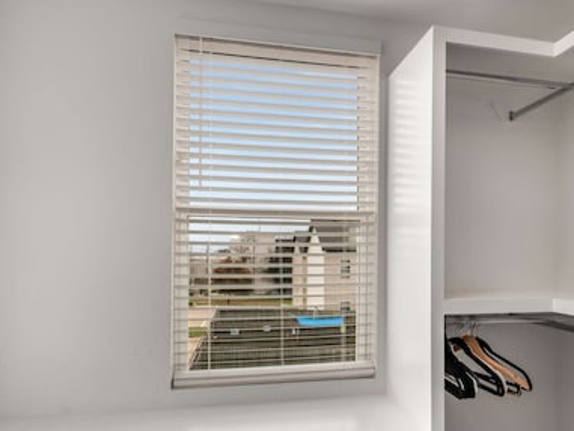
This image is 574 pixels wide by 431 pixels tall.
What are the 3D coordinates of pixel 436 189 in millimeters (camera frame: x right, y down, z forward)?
(511, -86, 1454)

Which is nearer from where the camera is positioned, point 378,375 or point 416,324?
point 416,324

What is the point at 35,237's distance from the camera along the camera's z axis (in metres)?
1.67

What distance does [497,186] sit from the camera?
2.03 metres

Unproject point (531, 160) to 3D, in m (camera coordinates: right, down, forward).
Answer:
(1.20, -0.26, 2.07)

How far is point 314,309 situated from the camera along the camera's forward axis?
184cm

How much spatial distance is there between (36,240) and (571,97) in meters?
2.43

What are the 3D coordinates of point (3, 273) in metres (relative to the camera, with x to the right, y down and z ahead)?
(-1.05, 0.22, 1.64)

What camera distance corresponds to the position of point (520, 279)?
6.62 feet

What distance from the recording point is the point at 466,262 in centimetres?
197

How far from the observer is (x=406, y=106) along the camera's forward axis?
5.59 feet

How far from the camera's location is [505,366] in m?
1.61

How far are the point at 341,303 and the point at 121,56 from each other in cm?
134

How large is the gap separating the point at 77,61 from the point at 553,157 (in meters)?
2.17

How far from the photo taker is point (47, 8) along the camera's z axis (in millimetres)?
1757

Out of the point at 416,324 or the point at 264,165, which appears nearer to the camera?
the point at 416,324

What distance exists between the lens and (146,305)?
1.71 metres

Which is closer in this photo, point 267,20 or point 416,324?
point 416,324

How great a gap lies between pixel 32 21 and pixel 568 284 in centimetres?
254

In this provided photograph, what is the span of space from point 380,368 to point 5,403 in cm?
148

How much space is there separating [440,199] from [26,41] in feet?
5.36
